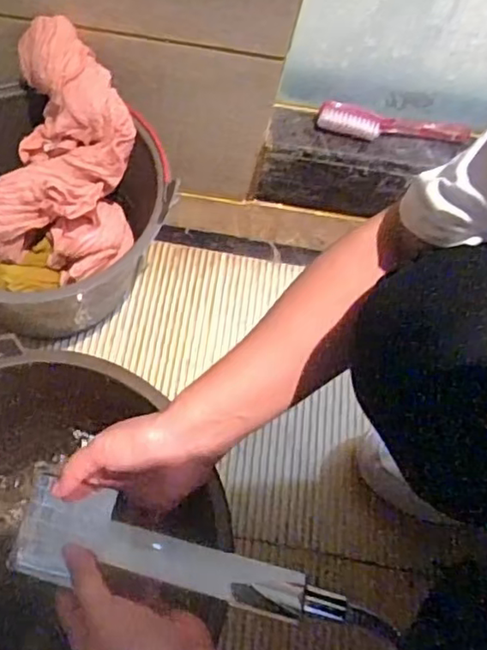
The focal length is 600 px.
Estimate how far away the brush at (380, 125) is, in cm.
75.7
